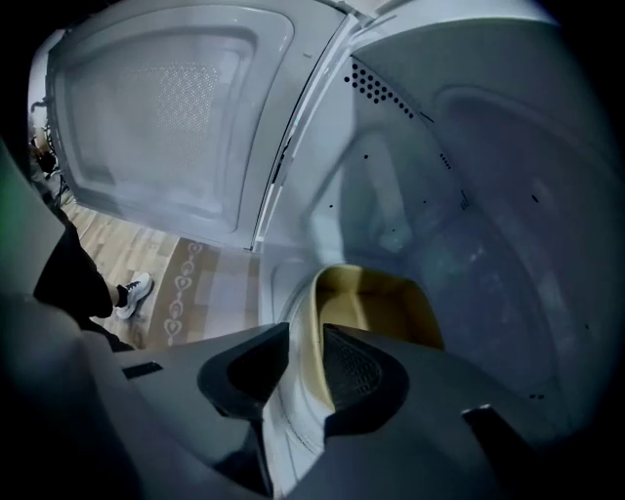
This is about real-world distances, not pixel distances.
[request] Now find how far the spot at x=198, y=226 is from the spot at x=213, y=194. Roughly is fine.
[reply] roughly 5 centimeters
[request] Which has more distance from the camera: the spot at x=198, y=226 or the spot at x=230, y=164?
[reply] the spot at x=198, y=226
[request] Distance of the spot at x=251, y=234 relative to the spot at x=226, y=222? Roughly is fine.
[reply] roughly 3 centimeters
